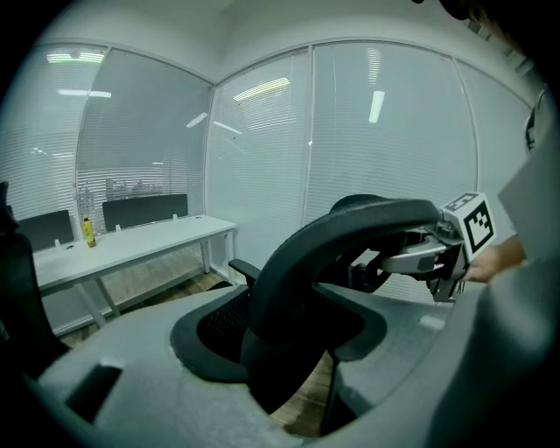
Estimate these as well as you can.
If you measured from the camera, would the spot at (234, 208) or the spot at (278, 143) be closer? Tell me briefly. The spot at (278, 143), by the look of it.
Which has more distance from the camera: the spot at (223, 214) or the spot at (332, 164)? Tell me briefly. Probably the spot at (223, 214).
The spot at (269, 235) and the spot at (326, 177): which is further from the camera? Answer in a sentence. The spot at (269, 235) is deeper.
